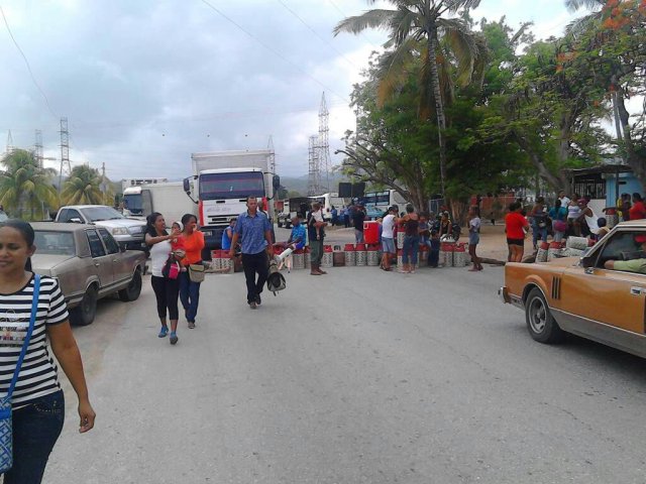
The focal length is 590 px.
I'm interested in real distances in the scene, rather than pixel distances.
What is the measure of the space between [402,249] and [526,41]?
26575 millimetres

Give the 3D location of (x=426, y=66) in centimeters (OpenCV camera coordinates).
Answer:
(408, -694, 2311)

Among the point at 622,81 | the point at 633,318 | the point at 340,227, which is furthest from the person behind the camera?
the point at 340,227

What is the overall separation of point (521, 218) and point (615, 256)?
748cm

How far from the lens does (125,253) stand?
35.8 feet

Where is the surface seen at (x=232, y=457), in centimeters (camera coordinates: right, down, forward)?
(-63, 151, 410)

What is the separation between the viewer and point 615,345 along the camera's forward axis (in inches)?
223

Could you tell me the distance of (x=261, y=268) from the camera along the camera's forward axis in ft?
31.6

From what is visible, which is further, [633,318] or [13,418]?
[633,318]

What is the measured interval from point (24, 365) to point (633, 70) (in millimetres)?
13039

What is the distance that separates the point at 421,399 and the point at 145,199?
23.2 metres

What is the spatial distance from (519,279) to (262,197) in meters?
11.7

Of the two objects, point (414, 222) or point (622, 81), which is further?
point (414, 222)

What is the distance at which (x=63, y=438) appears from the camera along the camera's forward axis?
457 centimetres

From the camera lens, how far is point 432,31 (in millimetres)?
21812

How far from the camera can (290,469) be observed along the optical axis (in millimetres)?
3898

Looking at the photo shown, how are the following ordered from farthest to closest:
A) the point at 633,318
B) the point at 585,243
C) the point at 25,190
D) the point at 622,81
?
the point at 25,190 > the point at 622,81 > the point at 585,243 > the point at 633,318

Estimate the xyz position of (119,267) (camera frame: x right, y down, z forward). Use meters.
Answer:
(-3.58, 0.45, 10.31)

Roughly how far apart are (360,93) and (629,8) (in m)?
28.0

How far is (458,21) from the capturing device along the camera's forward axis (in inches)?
864

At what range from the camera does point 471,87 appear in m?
24.8

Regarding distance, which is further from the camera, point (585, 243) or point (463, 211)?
point (463, 211)

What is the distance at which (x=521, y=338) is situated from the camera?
24.3 feet
